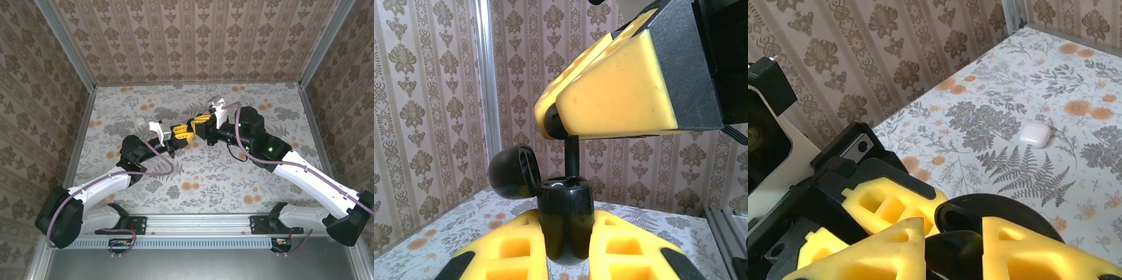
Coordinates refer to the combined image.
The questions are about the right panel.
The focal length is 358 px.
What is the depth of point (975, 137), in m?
0.62
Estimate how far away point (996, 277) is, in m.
0.06
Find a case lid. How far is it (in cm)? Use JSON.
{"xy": [1019, 213], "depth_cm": 10.7}
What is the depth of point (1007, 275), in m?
0.06
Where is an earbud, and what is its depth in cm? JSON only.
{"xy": [960, 270], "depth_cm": 8.8}
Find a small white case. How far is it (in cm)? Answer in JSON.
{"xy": [1036, 133], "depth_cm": 56.3}
